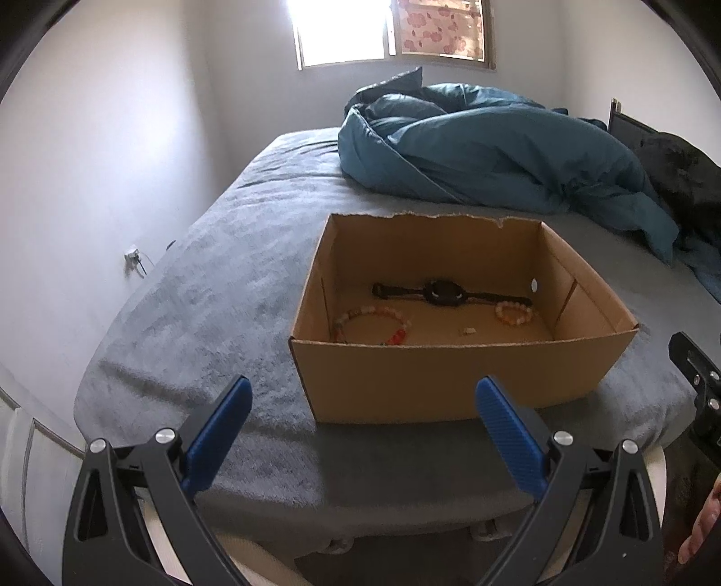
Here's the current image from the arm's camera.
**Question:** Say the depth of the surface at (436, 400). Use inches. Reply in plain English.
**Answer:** From where the picture was taken, the surface at (436, 400) is about 8 in away.

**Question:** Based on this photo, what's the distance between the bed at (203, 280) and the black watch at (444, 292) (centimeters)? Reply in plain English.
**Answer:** The straight-line distance between the bed at (203, 280) and the black watch at (444, 292) is 38 cm.

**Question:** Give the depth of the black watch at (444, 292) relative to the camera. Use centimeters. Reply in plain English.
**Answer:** The black watch at (444, 292) lies at roughly 36 cm from the camera.

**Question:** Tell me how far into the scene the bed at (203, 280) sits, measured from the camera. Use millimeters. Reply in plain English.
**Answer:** From the viewpoint of this photo, the bed at (203, 280) is 412 mm away.

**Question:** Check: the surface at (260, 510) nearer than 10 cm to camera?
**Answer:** No

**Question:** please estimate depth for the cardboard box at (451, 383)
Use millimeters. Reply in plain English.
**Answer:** The cardboard box at (451, 383) appears at a camera distance of 188 mm.

